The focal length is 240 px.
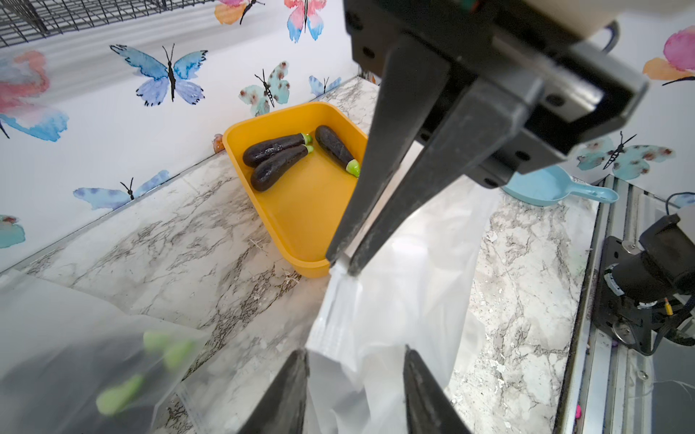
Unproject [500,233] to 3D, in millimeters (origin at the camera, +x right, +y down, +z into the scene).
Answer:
(283, 21, 463)

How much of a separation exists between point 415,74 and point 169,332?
38.4 cm

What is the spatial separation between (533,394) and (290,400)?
0.391m

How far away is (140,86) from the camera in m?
0.402

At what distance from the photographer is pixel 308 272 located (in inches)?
13.80

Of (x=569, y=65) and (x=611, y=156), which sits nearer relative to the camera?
(x=569, y=65)

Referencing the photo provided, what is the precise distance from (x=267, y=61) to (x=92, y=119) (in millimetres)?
332

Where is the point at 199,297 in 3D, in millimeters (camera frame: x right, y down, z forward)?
(-225, 107, 362)

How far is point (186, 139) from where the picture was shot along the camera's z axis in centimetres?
49.7

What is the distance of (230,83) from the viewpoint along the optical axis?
510mm

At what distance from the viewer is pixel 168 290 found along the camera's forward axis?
1.200ft

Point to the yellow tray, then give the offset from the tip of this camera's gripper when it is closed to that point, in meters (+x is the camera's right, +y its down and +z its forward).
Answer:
[312, 210], offset (-0.073, -0.069, 0.370)

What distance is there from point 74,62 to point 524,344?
0.736 m

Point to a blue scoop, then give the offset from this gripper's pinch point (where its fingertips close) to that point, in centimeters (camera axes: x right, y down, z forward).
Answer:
(552, 188), offset (44.3, -11.8, 43.9)

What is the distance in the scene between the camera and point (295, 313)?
0.357m

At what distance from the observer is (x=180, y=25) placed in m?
0.403

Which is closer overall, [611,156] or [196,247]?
[196,247]

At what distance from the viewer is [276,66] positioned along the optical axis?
57.3 centimetres

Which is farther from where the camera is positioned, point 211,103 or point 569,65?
point 211,103
